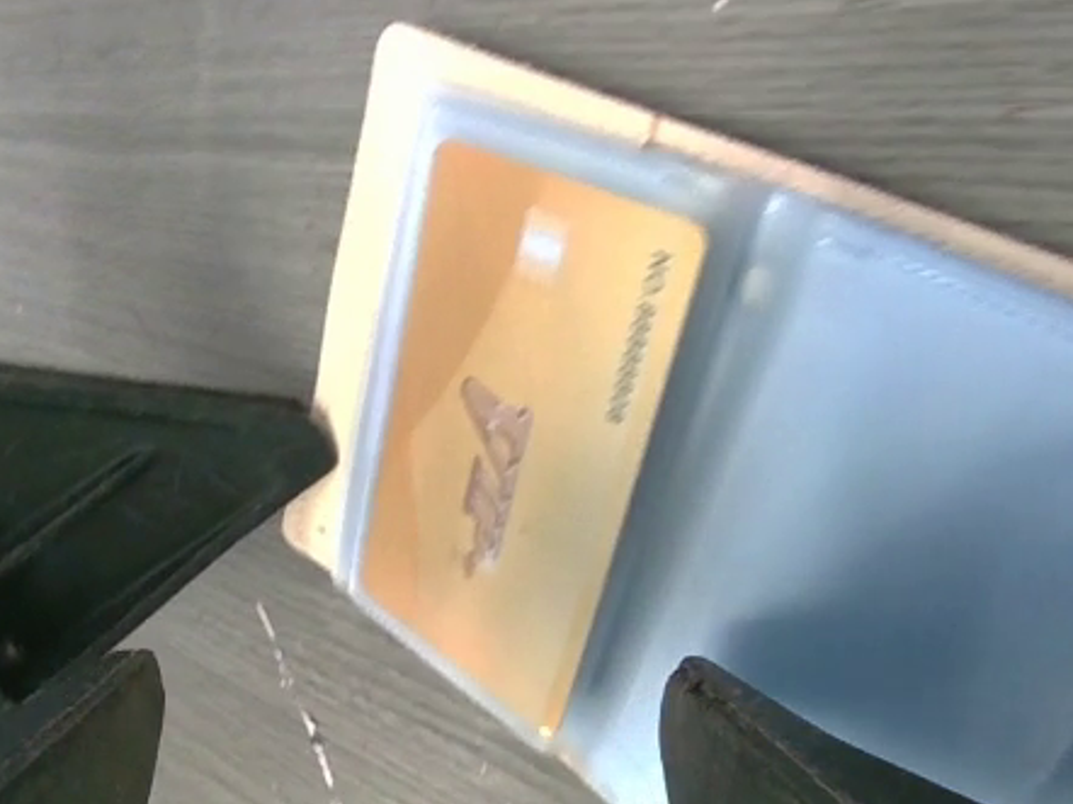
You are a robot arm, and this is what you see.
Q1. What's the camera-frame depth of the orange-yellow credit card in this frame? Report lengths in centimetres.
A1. About 15.8 cm

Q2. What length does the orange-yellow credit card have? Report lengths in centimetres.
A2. About 8.5 cm

